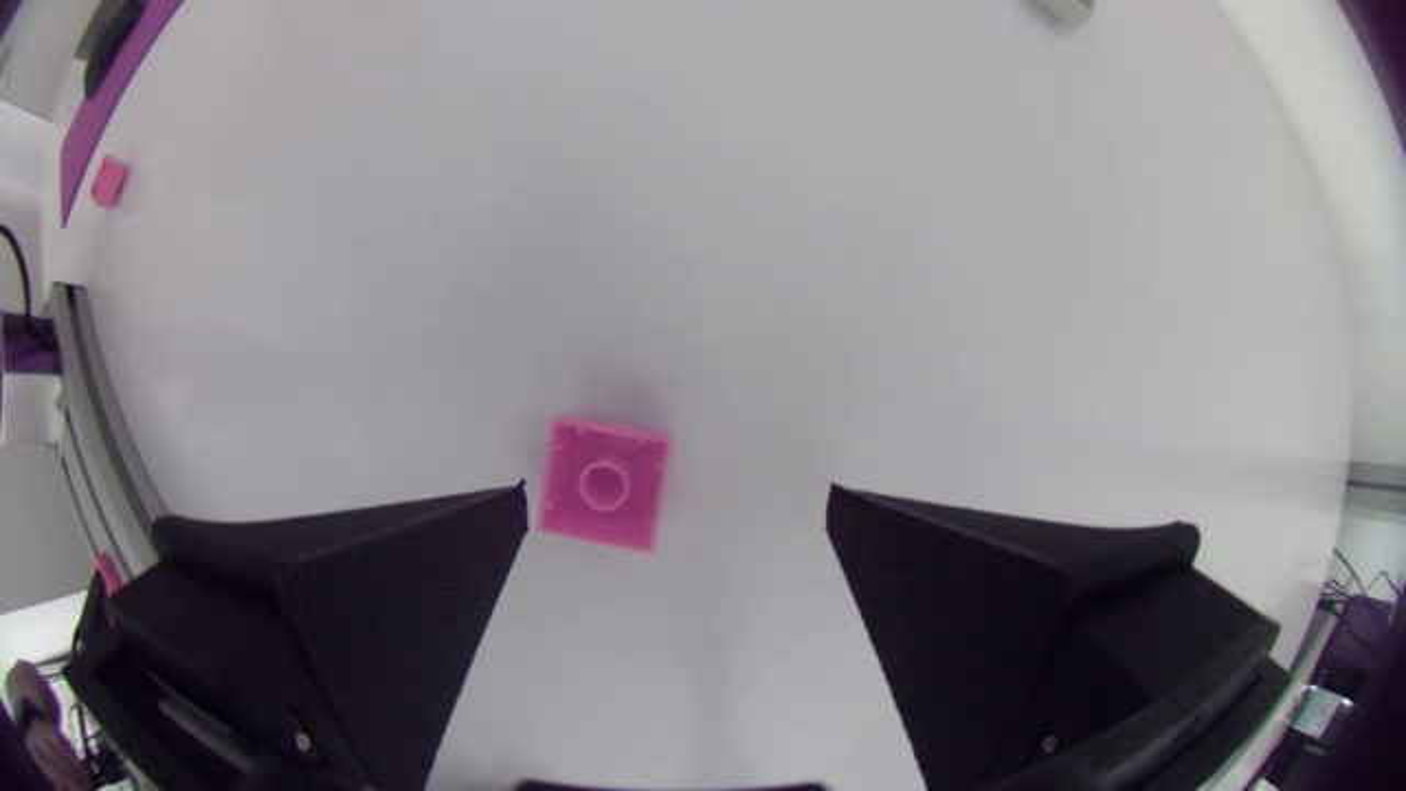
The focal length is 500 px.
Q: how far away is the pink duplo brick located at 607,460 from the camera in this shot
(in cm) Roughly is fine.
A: 12cm
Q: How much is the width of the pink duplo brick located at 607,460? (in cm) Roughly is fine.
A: 3cm
